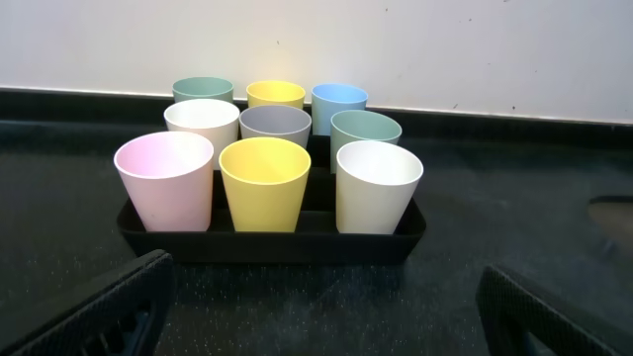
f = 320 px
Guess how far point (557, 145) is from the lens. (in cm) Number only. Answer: 57.4
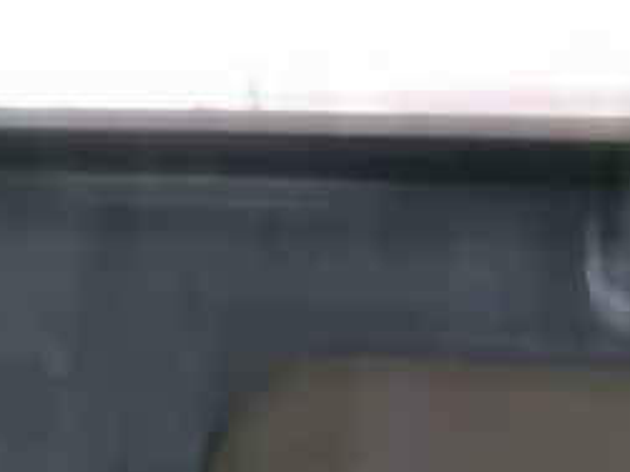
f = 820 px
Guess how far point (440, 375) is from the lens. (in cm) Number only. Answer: 43.0
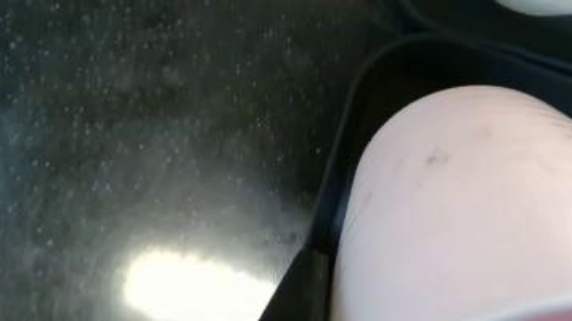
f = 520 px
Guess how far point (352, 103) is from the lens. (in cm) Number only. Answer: 17.5
